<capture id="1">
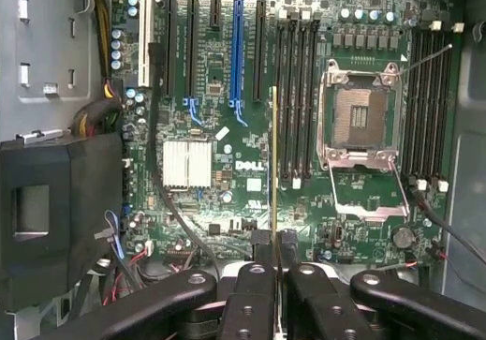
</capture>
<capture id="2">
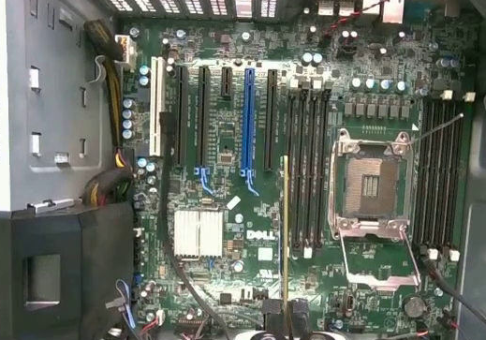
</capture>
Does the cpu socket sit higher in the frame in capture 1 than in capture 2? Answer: Yes.
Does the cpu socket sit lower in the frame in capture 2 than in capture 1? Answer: Yes.
